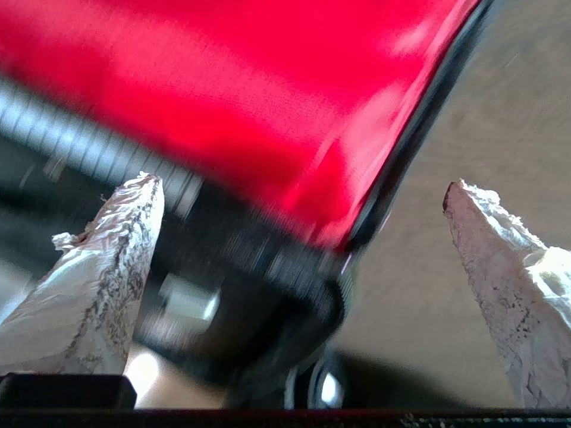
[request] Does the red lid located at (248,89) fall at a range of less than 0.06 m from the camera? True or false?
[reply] False
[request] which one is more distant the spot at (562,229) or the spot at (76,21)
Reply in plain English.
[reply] The spot at (562,229) lies farther out.
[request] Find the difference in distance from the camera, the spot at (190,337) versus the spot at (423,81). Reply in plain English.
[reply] The gap is 0.100 m.
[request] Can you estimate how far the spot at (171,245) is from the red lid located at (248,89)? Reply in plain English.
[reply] Just about 0.089 m.
